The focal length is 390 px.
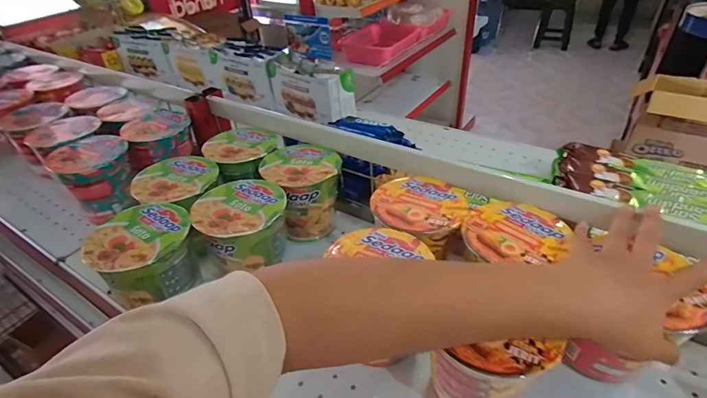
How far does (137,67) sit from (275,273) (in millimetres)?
1027

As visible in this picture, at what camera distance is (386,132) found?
67.0 cm

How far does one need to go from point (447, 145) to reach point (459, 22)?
181.2 cm

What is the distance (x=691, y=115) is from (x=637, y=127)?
0.586 ft

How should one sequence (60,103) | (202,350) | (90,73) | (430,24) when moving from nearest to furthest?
(202,350) → (60,103) → (90,73) → (430,24)

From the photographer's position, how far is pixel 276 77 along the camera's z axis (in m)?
0.81

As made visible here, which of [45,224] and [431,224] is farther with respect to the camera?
[45,224]

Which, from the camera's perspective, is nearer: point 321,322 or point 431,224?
point 321,322

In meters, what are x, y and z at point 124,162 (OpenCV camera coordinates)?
(-0.331, -0.053, 0.570)

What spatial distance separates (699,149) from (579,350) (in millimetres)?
1652

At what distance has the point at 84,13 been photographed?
129.1 centimetres

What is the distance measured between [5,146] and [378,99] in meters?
1.93

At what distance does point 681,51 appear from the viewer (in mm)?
1829

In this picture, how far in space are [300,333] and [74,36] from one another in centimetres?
141.8

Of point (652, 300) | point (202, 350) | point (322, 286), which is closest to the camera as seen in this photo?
point (202, 350)

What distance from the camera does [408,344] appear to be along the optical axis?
26.7 centimetres

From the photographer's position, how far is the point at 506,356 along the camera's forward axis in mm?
295

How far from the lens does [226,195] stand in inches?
18.97

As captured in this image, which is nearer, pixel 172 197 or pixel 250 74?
pixel 172 197

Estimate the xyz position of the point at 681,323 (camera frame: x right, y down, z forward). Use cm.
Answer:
(26.0, 9.9, 31.2)

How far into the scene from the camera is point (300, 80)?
2.484 feet

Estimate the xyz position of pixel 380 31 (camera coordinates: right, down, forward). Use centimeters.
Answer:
(14.7, -90.9, 213.3)

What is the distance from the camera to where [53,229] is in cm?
61.9
